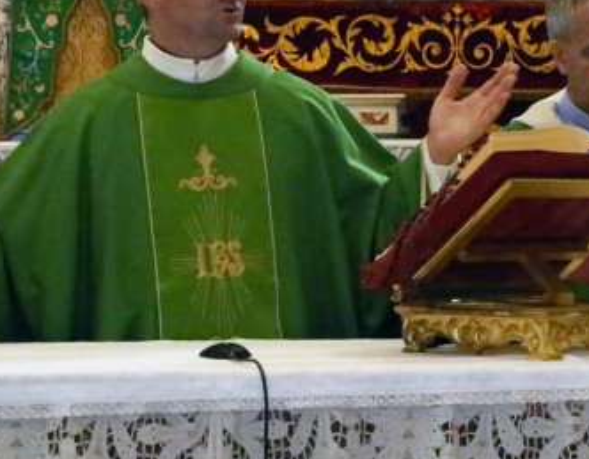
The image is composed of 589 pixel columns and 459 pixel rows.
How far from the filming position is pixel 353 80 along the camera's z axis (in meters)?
6.00

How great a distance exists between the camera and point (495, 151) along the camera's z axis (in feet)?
9.67

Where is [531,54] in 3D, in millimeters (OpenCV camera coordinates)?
(753, -559, 6032)

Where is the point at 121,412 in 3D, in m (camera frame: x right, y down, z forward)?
(-0.25, 0.26, 2.71)

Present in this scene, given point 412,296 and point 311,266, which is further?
point 311,266

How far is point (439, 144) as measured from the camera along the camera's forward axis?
12.6 feet

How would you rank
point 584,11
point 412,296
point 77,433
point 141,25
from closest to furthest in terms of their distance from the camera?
point 77,433 → point 412,296 → point 584,11 → point 141,25

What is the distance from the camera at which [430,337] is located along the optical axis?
316 centimetres

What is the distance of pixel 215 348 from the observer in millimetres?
2988

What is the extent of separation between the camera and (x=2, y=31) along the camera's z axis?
5.57 m

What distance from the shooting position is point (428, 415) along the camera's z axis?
9.20 ft

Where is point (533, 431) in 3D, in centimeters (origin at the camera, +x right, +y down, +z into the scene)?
(35, 30, 284)

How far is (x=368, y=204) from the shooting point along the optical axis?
4.30 m

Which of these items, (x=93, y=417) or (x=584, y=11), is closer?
(x=93, y=417)

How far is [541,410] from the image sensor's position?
287 cm

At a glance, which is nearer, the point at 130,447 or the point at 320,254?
the point at 130,447

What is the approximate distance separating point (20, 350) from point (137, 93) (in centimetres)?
117

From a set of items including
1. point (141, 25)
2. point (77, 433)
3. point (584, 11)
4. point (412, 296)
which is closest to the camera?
point (77, 433)

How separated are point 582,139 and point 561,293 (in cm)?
26

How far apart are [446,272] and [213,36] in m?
1.22

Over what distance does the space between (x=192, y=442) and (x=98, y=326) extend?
1342mm

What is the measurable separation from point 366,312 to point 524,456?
145 cm

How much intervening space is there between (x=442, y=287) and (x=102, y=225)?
43.3 inches
